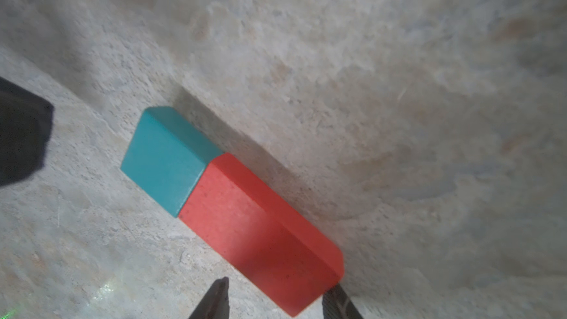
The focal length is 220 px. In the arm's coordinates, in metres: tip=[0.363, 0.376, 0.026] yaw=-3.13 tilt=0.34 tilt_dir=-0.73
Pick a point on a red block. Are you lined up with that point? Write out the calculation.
Red block: pixel (262, 234)
Spot straight below the gripper: (276, 286)
Error right in the image ~ -0.003 m
Error up in the image ~ 0.028 m
Image right, in the arm's axes = (cos(yaw), sin(yaw)) = (cos(-3.13), sin(-3.13)) = (-1.000, -0.012)
Image up, in the arm's axes = (-sin(yaw), cos(yaw)) = (0.012, -1.000)
Move = error right * image right + error up * image up = -0.003 * (-1.000, -0.012) + 0.028 * (0.012, -1.000) = (0.003, -0.028) m
Goal = tip + move = (0.363, 0.376) + (0.003, -0.028) = (0.366, 0.348) m
Length of the move = sqrt(0.003**2 + (-0.028)**2) = 0.028 m
Lined up (within 0.02 m)? 0.028 >= 0.02, so no
